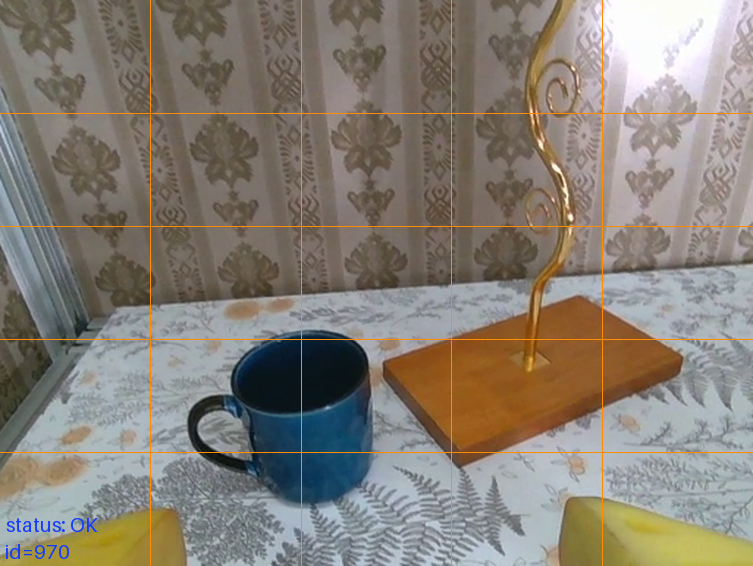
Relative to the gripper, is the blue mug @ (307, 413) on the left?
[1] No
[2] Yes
2
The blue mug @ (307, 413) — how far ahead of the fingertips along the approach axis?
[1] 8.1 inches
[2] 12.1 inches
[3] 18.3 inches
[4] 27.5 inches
1
